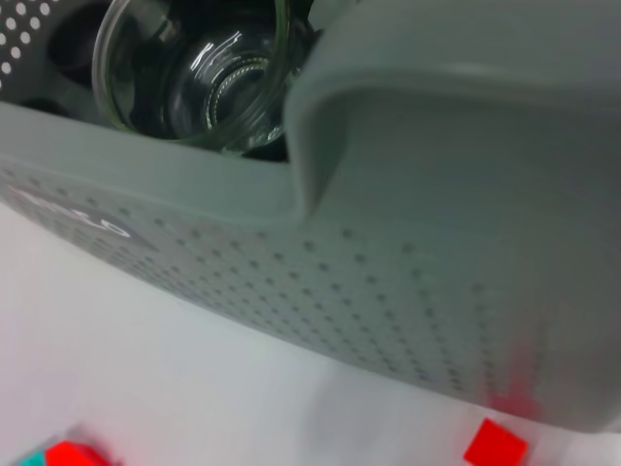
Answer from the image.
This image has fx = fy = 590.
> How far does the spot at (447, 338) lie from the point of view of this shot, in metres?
Close to 0.129 metres.
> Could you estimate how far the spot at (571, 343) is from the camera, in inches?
About 4.0 inches.
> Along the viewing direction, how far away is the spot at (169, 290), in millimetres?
Depth: 250 millimetres.
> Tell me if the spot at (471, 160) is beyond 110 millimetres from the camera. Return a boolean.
False
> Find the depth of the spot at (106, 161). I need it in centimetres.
I'd estimate 9.2 centimetres.
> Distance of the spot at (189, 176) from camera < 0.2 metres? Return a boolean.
True
